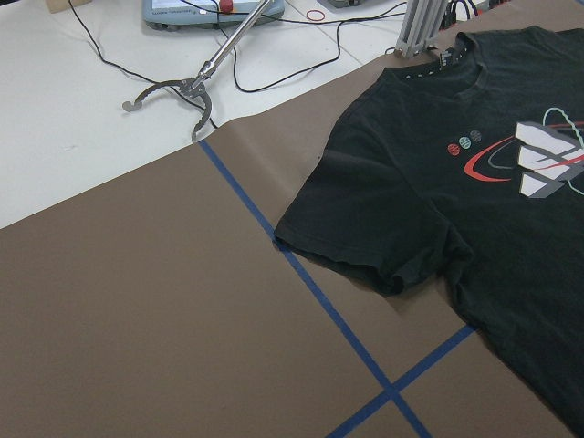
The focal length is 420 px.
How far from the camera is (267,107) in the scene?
2.590 feet

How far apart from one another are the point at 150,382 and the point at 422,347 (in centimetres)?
27.9

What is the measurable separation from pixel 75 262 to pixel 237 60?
0.541 metres

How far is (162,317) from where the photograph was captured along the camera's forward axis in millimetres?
456

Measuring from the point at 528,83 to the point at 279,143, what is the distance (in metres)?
0.424

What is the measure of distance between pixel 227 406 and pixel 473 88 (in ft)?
1.909

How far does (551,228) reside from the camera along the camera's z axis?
1.745ft

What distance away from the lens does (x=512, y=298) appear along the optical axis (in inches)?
18.74

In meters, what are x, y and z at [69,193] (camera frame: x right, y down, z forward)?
(-0.347, -0.043, 0.661)

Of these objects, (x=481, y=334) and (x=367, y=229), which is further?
(x=367, y=229)

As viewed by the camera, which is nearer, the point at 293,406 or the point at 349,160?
the point at 293,406

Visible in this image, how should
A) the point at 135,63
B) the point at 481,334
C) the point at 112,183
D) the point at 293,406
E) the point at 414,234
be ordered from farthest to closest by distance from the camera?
1. the point at 135,63
2. the point at 112,183
3. the point at 414,234
4. the point at 481,334
5. the point at 293,406

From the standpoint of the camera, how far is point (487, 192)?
559mm

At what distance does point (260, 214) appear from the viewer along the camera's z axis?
1.744 feet

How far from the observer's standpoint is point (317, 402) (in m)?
0.413

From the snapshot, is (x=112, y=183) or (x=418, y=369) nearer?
(x=418, y=369)

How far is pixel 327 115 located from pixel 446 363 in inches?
14.89

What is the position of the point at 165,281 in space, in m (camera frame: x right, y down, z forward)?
(-0.143, 0.068, 0.478)

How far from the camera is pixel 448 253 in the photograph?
490mm

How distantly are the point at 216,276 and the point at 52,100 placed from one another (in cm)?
53.8

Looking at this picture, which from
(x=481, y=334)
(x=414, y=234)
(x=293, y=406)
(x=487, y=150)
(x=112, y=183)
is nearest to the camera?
(x=293, y=406)

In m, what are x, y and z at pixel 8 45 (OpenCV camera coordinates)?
(-0.578, -0.360, 0.859)

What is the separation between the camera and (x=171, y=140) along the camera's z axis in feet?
2.394
